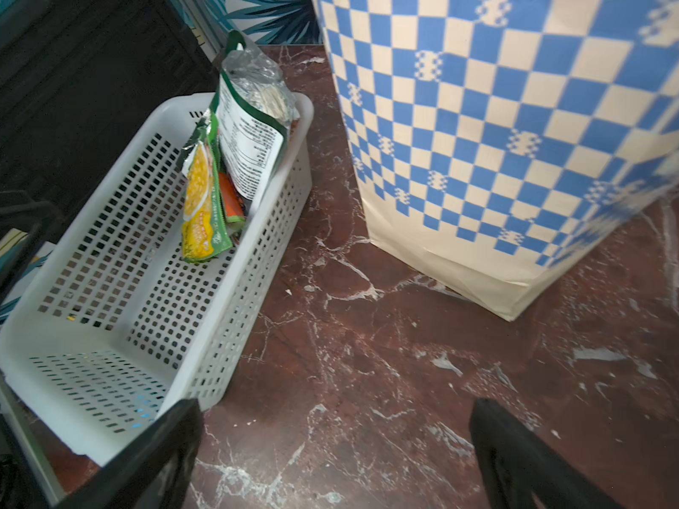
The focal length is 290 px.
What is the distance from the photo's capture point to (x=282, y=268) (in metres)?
0.352

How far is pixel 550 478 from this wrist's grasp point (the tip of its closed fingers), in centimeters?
5.7

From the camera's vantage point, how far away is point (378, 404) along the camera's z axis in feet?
0.860

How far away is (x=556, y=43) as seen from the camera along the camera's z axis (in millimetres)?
92

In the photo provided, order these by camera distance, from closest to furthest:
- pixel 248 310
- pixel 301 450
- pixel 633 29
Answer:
pixel 633 29, pixel 301 450, pixel 248 310

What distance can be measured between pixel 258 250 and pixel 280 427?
16.2 cm

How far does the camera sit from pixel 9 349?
28.3 cm

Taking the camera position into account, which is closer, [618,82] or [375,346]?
[618,82]

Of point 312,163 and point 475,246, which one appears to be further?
point 312,163

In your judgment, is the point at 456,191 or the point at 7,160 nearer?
the point at 456,191

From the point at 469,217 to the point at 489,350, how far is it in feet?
0.453

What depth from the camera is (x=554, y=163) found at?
120 millimetres

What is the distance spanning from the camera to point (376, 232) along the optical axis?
11.65 inches

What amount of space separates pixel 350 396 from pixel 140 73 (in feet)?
1.643

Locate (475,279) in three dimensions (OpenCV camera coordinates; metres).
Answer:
(0.105, 0.018, 0.225)

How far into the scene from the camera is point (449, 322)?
27.2 centimetres

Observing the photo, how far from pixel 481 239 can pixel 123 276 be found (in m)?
0.431

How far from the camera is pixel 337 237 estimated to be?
1.137 ft

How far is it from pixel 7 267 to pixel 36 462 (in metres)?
0.304

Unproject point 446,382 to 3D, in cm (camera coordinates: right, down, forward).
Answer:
(9.3, 10.4, 25.3)

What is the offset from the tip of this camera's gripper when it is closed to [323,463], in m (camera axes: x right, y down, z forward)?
(-0.014, 0.124, 0.160)

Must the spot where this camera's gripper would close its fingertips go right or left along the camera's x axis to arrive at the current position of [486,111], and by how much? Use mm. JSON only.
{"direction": "right", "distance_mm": 63}

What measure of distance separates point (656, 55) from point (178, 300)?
440 millimetres

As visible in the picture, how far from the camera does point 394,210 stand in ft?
0.717

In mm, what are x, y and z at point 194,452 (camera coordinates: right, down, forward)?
(-48, 61, 94)

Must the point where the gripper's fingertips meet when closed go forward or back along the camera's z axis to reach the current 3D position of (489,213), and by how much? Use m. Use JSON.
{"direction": "forward", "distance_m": 0.066}

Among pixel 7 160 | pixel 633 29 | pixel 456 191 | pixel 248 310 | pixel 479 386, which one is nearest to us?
pixel 633 29
